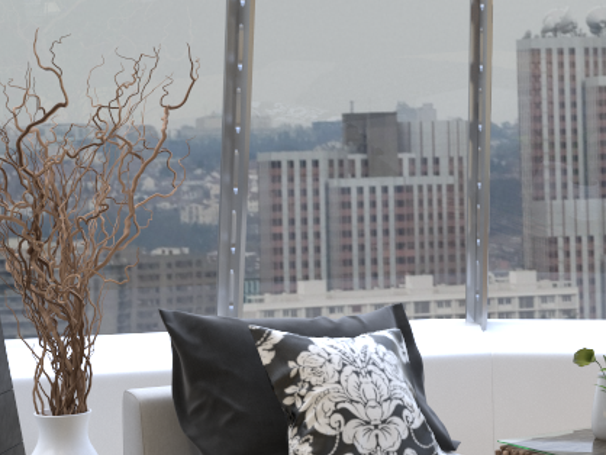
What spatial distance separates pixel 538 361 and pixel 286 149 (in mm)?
1571

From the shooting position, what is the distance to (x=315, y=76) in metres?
6.12

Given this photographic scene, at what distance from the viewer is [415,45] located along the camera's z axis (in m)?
6.19

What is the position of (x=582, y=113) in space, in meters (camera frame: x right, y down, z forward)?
(1.36, -0.55, 6.20)

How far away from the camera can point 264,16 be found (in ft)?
19.6

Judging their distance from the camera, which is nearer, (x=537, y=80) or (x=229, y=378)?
(x=229, y=378)

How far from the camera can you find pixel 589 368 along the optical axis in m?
6.01

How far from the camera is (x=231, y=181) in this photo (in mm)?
6175

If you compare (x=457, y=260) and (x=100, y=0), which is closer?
(x=100, y=0)

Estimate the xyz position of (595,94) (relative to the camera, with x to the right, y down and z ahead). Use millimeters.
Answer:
(1417, -643, 6150)

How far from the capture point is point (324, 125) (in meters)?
6.21

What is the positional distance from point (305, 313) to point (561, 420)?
1369 mm

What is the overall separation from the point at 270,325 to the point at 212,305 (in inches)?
66.3

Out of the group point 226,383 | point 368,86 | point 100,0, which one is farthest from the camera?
point 368,86

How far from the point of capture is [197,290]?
6.34m

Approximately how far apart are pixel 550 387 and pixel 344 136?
61.0 inches

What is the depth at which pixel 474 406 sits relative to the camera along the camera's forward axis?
6.15 m

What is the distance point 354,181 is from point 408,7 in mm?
893

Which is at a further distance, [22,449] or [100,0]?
[100,0]

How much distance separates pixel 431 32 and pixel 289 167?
951mm

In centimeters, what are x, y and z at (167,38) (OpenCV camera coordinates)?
(-62, -87, 592)

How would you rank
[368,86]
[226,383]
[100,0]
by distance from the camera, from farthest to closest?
[368,86]
[100,0]
[226,383]

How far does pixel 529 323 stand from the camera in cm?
648
